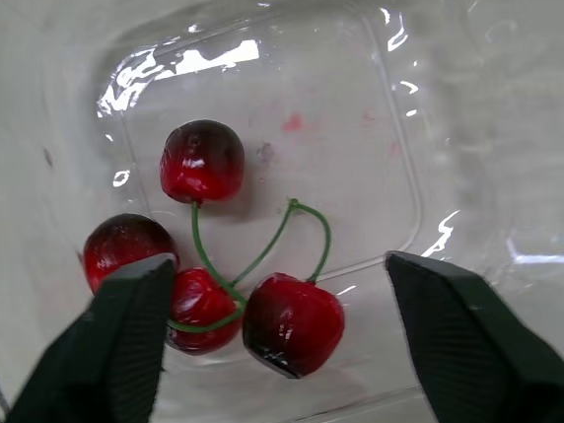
The camera depth at the cherries is 0.113 m.
The cherries are approximately 0.031 m in width.
